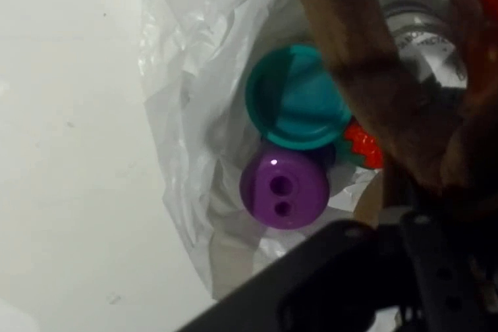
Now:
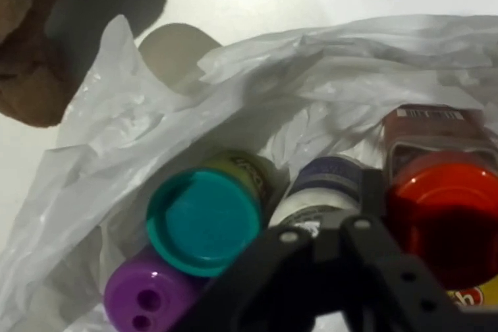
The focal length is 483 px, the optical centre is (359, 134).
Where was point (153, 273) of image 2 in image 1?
[274, 162]
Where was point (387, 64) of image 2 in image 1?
out of view
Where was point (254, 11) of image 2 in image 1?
out of view
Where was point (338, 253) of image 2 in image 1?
on the gripper
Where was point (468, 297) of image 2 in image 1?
out of view
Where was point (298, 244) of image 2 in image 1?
on the gripper
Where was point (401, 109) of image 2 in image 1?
out of view
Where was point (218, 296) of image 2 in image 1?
on the gripper
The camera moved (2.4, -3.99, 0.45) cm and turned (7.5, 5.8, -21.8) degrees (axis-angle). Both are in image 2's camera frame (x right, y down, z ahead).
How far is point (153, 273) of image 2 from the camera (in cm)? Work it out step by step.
Match in image 1: (274, 162)
Lens distortion: small
Without the rotation = (274, 162) rotated by (-7.5, -5.8, 21.8) degrees = (206, 182)
Shift in y = 182 − 273 = -91 px
Pixels from centre = 182 − 134 = 48 px
Depth = (focal length × move down − pixels from centre × move ahead) ÷ shift = (483 × (-3.99) − 48 × 0.45) ÷ (-91) = (-1927.17 − 21.6) ÷ (-91) = -1948.77 ÷ (-91) = 21.4 cm
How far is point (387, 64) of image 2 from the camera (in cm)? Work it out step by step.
Match in image 1: out of view, so can't triangulate
Estimated depth ≈ 20.5 cm
